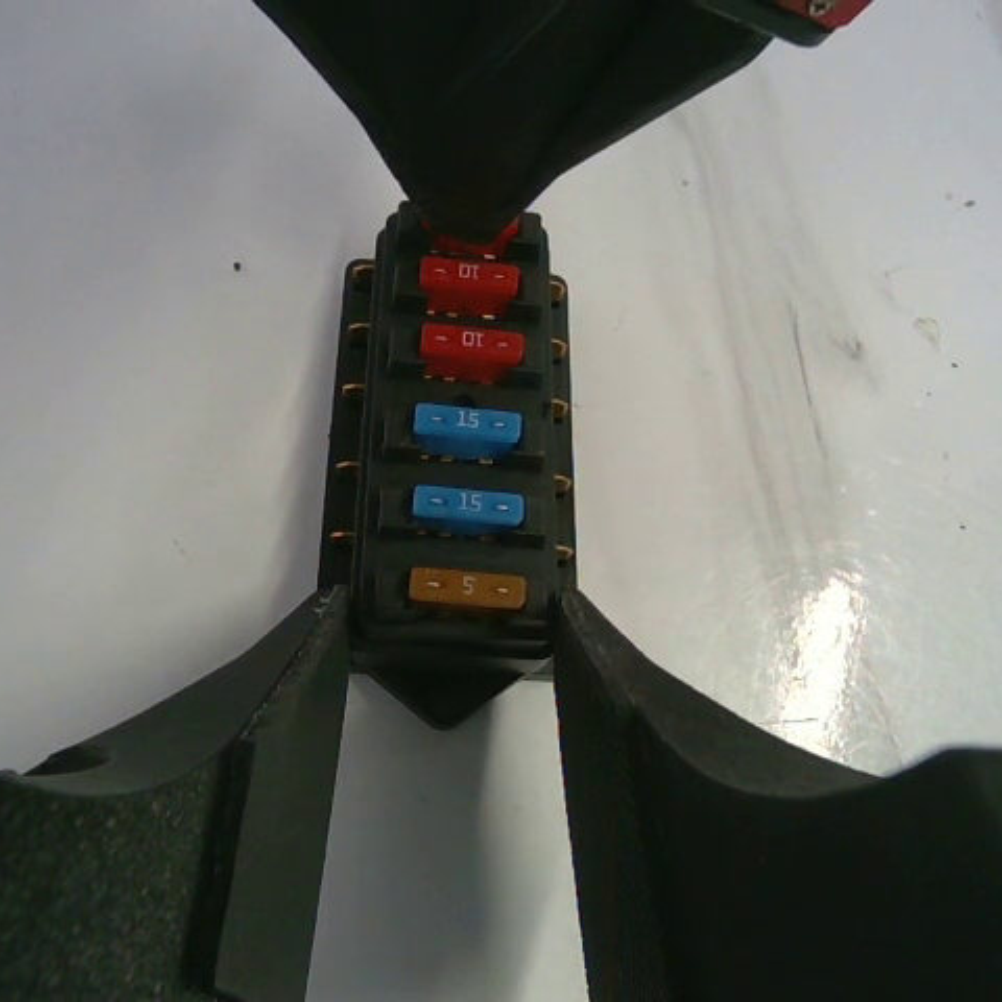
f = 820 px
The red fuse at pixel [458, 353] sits 6 in from the camera.
